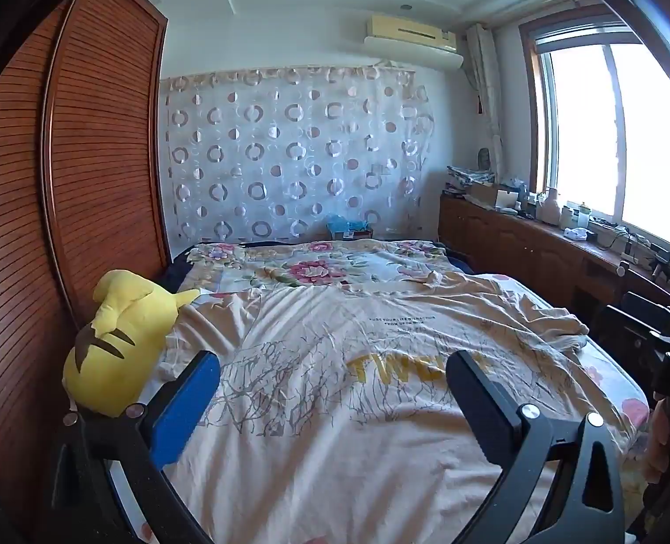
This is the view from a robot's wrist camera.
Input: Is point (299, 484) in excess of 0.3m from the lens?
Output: No.
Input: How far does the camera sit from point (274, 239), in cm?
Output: 213.2
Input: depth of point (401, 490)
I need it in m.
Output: 0.156
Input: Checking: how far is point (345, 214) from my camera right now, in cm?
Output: 215.2
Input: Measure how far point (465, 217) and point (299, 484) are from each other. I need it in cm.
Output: 212.3
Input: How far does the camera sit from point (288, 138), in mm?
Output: 1863
